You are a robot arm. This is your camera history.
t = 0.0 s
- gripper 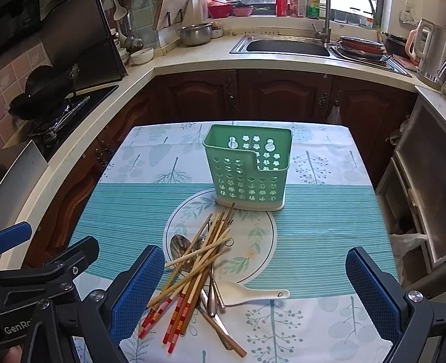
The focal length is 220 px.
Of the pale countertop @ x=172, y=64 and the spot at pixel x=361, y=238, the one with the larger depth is the pale countertop @ x=172, y=64.
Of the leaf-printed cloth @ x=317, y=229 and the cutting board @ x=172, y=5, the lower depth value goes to the leaf-printed cloth.
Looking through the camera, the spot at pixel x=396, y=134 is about 70.8 cm away.
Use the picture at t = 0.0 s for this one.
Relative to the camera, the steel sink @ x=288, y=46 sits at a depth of 84.9 cm.
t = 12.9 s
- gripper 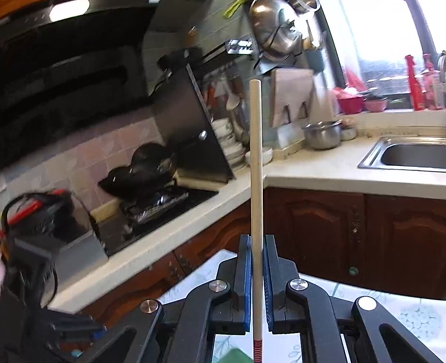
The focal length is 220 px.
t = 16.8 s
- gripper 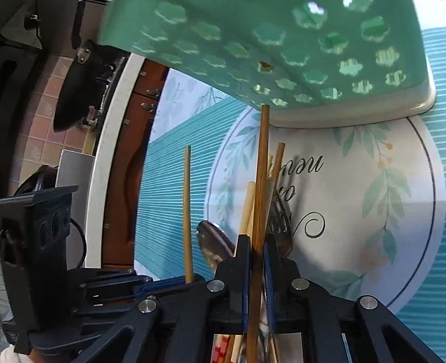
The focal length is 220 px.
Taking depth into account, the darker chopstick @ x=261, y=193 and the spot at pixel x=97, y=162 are 49.7 cm apart.
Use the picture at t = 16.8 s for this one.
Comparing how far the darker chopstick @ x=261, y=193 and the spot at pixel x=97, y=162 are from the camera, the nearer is the darker chopstick @ x=261, y=193.
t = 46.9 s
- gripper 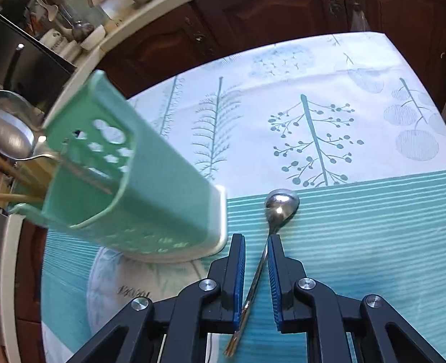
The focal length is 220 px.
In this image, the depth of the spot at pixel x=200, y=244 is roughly 17.4 cm.
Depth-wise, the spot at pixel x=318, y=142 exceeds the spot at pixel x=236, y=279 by 11.7 cm.
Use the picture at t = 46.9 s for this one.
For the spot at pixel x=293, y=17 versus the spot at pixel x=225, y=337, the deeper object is the spot at pixel x=293, y=17.
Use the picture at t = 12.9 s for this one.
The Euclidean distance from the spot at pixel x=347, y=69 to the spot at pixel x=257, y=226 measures 120.2 cm.
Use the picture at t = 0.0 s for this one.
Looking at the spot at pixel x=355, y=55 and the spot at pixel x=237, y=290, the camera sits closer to the spot at pixel x=237, y=290.
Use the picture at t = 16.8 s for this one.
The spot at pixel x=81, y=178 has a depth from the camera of 53.0 cm.
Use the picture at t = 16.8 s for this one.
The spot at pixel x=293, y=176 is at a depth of 14.3 cm.
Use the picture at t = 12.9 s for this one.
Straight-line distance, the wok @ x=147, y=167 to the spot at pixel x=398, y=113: 105.3 cm.
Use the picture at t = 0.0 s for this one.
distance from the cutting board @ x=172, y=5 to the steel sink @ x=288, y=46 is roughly 56.6 cm
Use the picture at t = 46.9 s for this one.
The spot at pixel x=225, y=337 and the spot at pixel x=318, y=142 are 19.1 cm apart.
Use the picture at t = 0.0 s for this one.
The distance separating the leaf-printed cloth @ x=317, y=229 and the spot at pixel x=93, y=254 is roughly 33.2 cm.
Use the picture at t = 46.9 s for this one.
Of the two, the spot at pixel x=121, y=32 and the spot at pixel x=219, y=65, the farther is the spot at pixel x=121, y=32.
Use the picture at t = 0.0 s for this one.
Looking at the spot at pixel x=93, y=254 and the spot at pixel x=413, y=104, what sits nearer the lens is the spot at pixel x=93, y=254.
